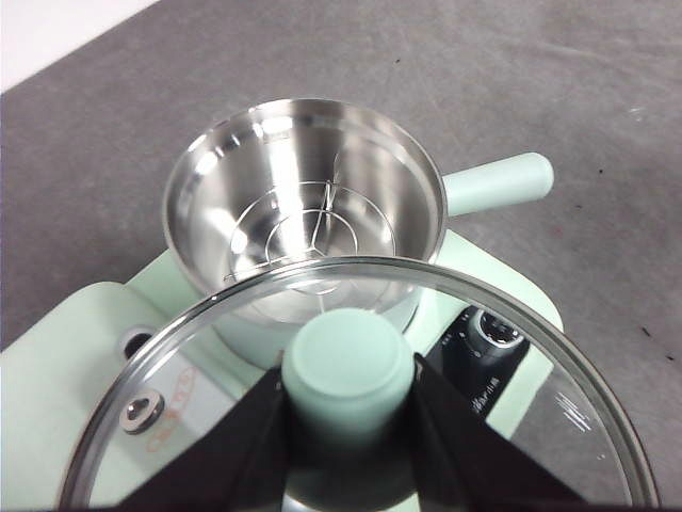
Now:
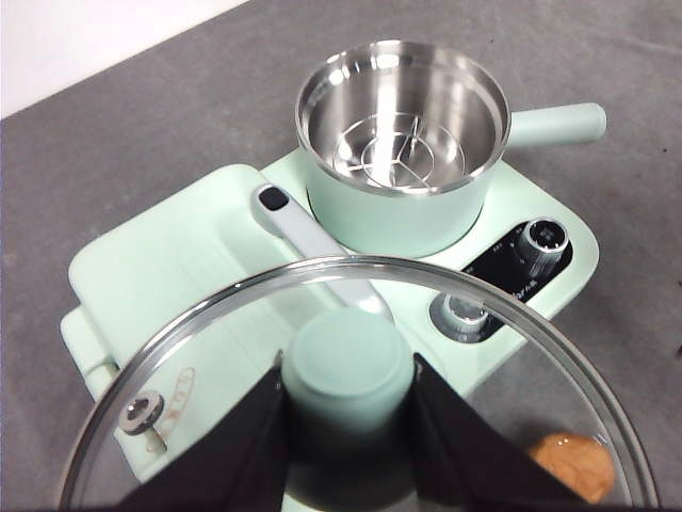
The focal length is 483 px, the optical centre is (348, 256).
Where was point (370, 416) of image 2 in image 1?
moved
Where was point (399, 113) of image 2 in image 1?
[304, 182]
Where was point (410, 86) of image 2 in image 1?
[315, 149]
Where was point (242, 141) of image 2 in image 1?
[114, 220]
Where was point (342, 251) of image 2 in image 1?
hidden
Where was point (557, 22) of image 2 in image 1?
[465, 32]
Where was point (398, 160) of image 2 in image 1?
[313, 246]
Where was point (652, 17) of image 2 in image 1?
[562, 16]
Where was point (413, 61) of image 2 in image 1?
[314, 121]
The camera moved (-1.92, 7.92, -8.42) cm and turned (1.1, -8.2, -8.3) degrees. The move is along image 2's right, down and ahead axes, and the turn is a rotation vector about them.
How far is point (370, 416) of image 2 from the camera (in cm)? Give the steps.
In image 1: it moved, so can't triangulate
Depth ≈ 10.2 cm
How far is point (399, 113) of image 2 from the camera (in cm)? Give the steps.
In image 1: (304, 182)
Lens distortion: small
Corrected for the turn = (304, 182) rotated by (-1.1, 8.2, 8.3) degrees = (383, 191)
Disparity in y = 191 - 113 = 78 px
Pixels from centre = 191 - 256 = -65 px
Depth = (focal length · move down - pixels from centre · move ahead) / disparity = (483 · 7.92 - (-65) · (-8.42)) / 78 = (3825.36 - 547.3) / 78 = 3278.06 / 78 = 42.0 cm
